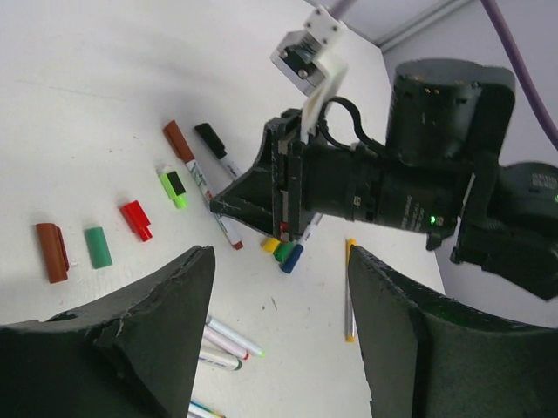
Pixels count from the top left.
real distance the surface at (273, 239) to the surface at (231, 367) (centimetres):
14.0
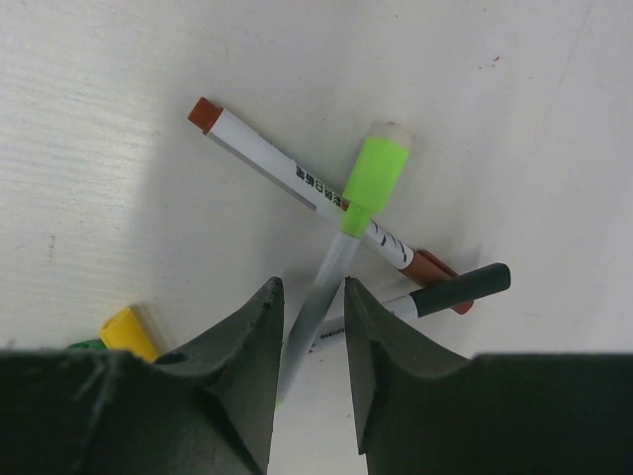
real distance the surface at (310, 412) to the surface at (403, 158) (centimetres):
12.3
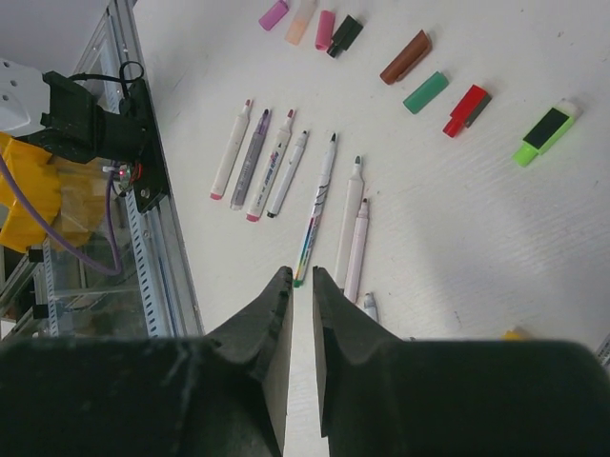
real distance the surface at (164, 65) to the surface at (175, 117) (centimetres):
8.9
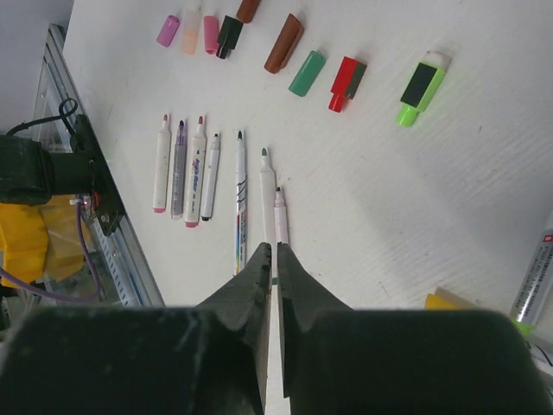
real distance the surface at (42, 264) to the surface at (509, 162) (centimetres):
91.4
